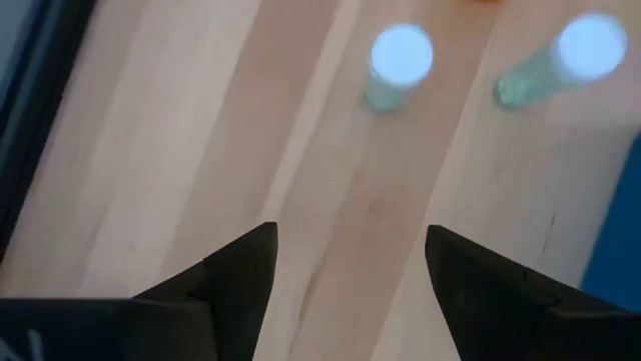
left/right distance from the fingertips to the white cap at (402, 58)
Just about 2.2 centimetres right.

If we only count the gripper's forward direction, how far is the white cap at (402, 58) from the fingertips?
It's 4.5 centimetres.

How far are the fingers' ends from the small pale bottle at (584, 54)?
Around 12.2 centimetres to the small pale bottle at (584, 54).

Quick one: in the hand's frame, is the white cap at (402, 58) up or down from the tool line, and how far?
You need 5.8 centimetres up.

